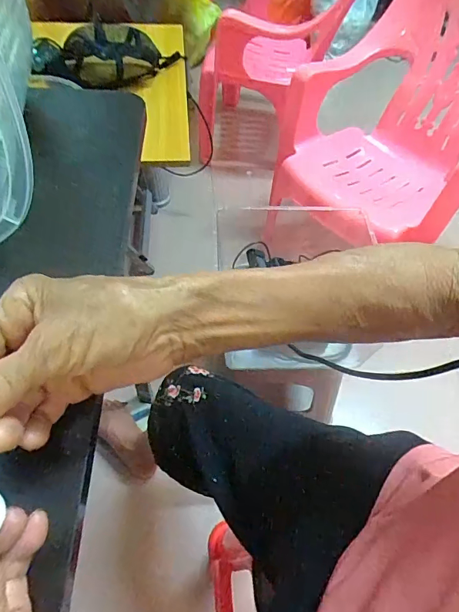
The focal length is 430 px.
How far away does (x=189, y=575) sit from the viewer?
2.879 ft

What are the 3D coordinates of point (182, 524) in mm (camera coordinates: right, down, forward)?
(-100, 471, 922)

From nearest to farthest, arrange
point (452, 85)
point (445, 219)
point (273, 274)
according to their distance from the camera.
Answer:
1. point (273, 274)
2. point (445, 219)
3. point (452, 85)

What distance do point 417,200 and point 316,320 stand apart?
972mm

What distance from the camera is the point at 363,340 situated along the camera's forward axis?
0.308 metres

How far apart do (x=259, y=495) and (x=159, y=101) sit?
960 millimetres

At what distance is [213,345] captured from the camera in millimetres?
249

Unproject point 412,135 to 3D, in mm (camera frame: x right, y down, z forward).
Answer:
(504, -470, 1180)

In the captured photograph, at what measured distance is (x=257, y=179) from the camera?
1.672 m

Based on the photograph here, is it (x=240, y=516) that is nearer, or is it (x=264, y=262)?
(x=240, y=516)

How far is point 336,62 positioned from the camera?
1103 mm

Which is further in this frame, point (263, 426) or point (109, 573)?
point (109, 573)

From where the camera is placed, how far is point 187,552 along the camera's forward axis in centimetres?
89.8

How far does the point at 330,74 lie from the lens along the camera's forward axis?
43.21 inches

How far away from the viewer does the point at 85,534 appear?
87.7 cm

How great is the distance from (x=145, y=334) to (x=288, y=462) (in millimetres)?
341

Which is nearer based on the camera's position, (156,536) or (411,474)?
(411,474)

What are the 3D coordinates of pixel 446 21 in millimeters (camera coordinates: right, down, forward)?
(541, -710, 1067)

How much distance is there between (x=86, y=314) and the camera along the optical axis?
20.1cm

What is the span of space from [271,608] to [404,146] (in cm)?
116.8

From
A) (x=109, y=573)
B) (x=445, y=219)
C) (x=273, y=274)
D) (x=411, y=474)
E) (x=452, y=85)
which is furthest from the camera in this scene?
(x=452, y=85)

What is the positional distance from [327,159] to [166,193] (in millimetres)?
550

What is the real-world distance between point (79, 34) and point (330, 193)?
70.0 centimetres
